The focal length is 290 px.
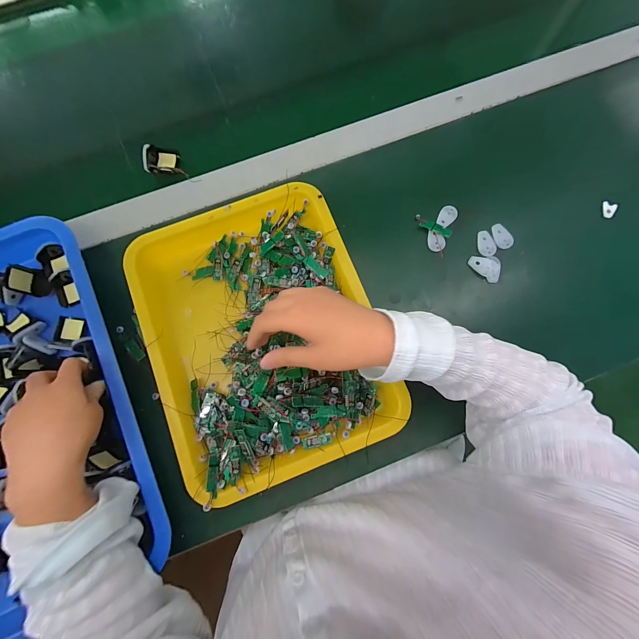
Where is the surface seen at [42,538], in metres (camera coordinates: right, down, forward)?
(-0.207, 0.163, 0.214)

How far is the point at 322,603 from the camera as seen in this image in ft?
0.711

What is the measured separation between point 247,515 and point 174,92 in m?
0.963

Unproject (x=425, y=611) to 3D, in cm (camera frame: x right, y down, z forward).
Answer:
(6.7, 18.5, 18.2)

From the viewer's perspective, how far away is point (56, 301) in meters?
0.371

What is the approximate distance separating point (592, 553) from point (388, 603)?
0.126 metres

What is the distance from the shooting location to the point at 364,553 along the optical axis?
0.790 feet

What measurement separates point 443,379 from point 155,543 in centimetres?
32.6

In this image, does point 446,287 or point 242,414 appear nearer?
point 242,414

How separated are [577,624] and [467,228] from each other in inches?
15.01

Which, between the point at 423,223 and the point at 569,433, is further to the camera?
the point at 423,223

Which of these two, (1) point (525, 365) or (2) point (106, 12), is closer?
(1) point (525, 365)

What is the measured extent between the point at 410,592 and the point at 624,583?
11.7 centimetres

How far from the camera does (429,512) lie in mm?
250

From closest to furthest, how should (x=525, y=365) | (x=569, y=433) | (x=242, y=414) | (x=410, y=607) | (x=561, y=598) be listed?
(x=561, y=598), (x=410, y=607), (x=569, y=433), (x=525, y=365), (x=242, y=414)

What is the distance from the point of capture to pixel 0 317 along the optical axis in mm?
371

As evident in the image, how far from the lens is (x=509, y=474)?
0.228m

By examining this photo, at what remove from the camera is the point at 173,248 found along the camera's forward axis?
369mm

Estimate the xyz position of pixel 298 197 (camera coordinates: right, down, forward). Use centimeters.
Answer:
(-2.7, -16.0, 37.4)

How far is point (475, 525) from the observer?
22.2 cm

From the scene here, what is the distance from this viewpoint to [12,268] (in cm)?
34.8

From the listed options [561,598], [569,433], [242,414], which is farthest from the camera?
[242,414]

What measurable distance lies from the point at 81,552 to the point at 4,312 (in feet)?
1.091
